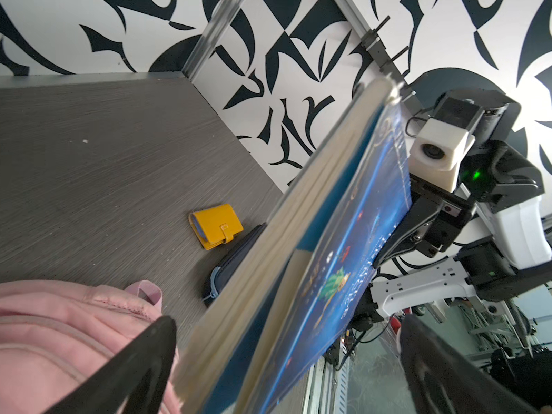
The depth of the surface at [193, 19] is 60.4 cm.
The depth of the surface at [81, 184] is 36.0 cm.
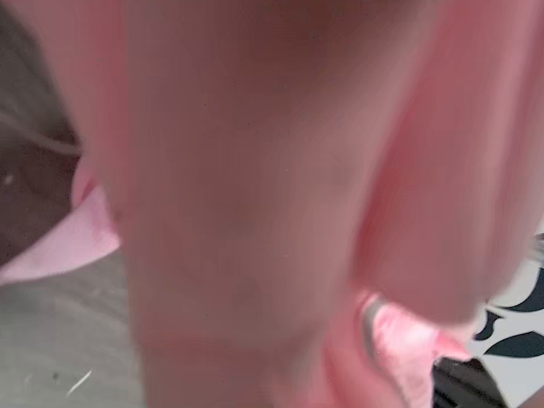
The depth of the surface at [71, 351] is 12.4 cm.
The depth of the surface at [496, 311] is 81.1 cm.
